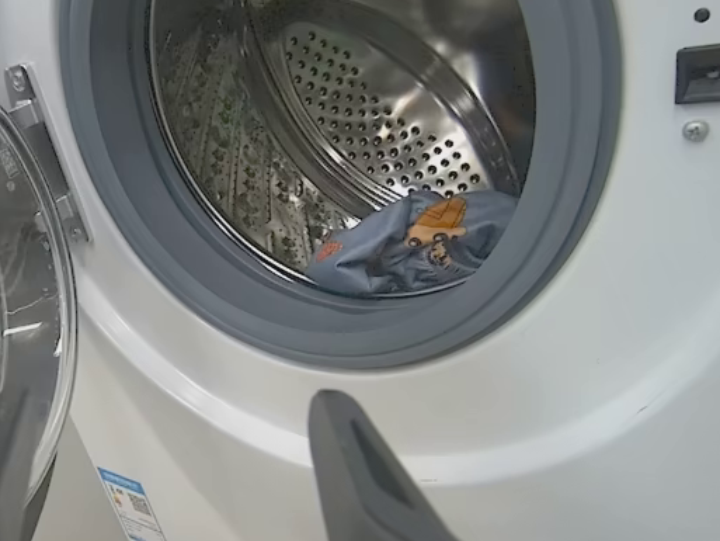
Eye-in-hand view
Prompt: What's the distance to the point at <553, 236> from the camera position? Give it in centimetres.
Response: approximately 35.0 centimeters

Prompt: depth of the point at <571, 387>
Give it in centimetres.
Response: approximately 38.5 centimeters

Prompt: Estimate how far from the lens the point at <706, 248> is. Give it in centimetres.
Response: approximately 32.7 centimeters

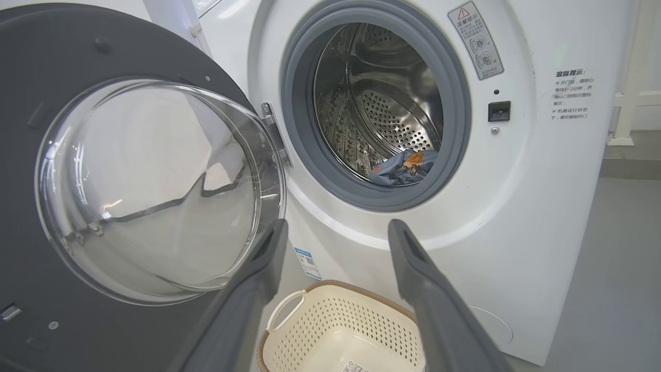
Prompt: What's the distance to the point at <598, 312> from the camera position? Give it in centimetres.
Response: approximately 45.4 centimeters

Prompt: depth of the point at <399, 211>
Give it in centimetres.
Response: approximately 43.8 centimeters

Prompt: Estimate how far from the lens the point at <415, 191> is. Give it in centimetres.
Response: approximately 39.3 centimeters

